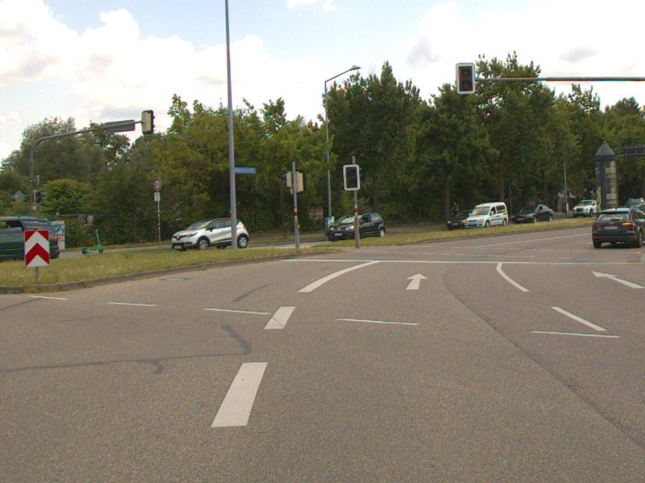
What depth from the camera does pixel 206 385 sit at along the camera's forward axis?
8.54 meters

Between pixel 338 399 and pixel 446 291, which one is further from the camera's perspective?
pixel 446 291

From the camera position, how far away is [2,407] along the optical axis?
799 centimetres

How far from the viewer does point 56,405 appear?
7.88m

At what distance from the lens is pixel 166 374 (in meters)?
9.22

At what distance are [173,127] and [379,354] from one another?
46532 mm

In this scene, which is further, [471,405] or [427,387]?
[427,387]

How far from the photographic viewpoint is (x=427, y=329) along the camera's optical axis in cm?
1199

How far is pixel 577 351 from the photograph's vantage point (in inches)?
377

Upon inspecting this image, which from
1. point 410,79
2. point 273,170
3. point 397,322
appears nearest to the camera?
point 397,322

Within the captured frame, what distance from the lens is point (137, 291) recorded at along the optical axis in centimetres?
2009

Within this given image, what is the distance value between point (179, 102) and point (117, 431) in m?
50.5

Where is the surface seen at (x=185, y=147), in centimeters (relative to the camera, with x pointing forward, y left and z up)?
(5481, 775, 514)

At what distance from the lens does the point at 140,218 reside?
57.3m

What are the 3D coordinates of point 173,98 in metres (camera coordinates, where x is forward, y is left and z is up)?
(56.31, 8.68, 8.01)

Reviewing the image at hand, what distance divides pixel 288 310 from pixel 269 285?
5.62 meters

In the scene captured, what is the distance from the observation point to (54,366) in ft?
33.0

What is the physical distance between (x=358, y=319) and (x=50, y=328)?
428 cm

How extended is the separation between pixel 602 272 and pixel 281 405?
1457 centimetres

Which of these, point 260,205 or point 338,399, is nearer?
point 338,399

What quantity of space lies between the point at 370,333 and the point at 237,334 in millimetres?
1705

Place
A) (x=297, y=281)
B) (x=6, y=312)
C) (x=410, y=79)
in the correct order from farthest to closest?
(x=410, y=79)
(x=297, y=281)
(x=6, y=312)

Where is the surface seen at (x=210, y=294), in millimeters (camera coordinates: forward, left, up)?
(18564, 2137, -962)
